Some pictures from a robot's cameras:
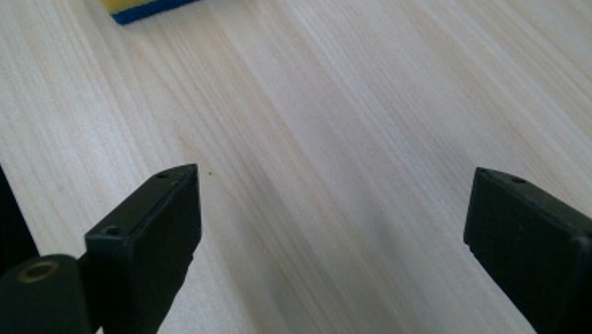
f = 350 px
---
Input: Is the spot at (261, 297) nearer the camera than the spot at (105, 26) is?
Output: Yes
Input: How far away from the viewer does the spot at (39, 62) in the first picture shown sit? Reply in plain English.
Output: The distance from the camera to the spot at (39, 62) in the first picture shown is 15.3cm.
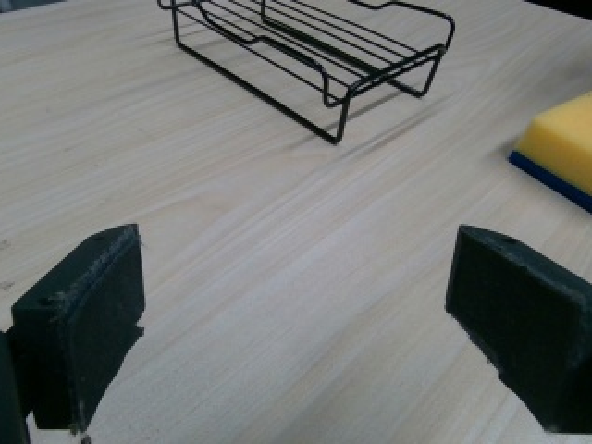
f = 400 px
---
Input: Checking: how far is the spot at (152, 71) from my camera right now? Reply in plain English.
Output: The camera is separated from the spot at (152, 71) by 32.4cm.
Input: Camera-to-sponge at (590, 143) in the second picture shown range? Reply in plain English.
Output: The sponge at (590, 143) in the second picture shown has a depth from the camera of 25.0cm.
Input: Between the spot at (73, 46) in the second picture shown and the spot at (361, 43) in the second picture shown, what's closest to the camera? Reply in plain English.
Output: From the camera's viewpoint, the closer of the spot at (73, 46) in the second picture shown and the spot at (361, 43) in the second picture shown is the spot at (73, 46) in the second picture shown.
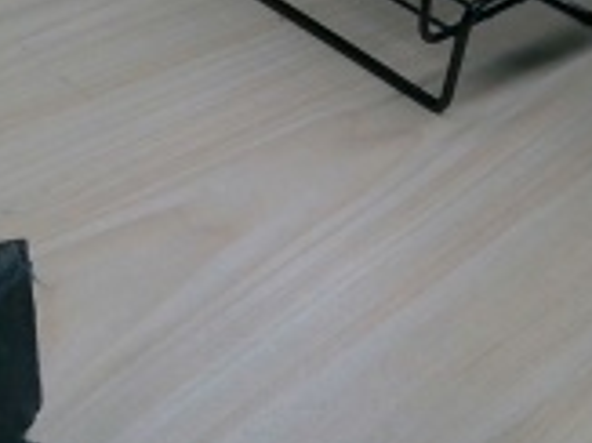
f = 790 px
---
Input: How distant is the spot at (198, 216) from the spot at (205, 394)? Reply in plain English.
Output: The estimated distance from the spot at (198, 216) to the spot at (205, 394) is 6.3cm.
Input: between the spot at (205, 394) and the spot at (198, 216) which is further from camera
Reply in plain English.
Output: Of the spot at (205, 394) and the spot at (198, 216), the more remote from the camera is the spot at (198, 216).
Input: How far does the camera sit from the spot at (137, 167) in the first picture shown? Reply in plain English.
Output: The spot at (137, 167) in the first picture shown appears at a camera distance of 14.2cm.
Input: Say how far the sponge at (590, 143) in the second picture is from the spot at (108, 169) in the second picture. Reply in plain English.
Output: A string stretched from the sponge at (590, 143) in the second picture to the spot at (108, 169) in the second picture would measure 28.9cm.
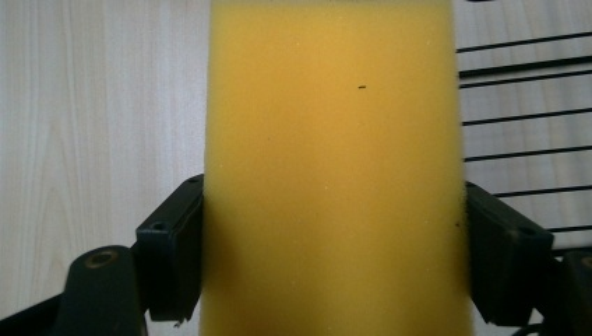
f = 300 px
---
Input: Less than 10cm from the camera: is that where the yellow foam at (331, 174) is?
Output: Yes
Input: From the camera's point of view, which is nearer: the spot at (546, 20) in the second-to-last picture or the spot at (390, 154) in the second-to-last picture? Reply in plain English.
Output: Between the spot at (546, 20) in the second-to-last picture and the spot at (390, 154) in the second-to-last picture, the one more in the foreground is the spot at (390, 154) in the second-to-last picture.
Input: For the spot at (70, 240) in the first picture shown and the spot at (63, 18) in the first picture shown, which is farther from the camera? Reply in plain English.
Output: Of the two, the spot at (70, 240) in the first picture shown and the spot at (63, 18) in the first picture shown, the farther is the spot at (63, 18) in the first picture shown.
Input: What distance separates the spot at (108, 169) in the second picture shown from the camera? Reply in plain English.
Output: The picture puts the spot at (108, 169) in the second picture shown at a depth of 23.9cm.
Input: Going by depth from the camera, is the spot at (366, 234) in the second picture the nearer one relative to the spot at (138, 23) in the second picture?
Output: Yes
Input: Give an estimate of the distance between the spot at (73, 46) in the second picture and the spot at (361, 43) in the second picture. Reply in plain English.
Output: From the spot at (73, 46) in the second picture to the spot at (361, 43) in the second picture it is 26.8cm.
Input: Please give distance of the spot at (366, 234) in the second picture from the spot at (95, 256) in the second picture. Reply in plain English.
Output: Between the spot at (366, 234) in the second picture and the spot at (95, 256) in the second picture, the distance is 16.9cm.
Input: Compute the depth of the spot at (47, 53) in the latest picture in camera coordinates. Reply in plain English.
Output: In camera coordinates, the spot at (47, 53) in the latest picture has a depth of 20.4cm.
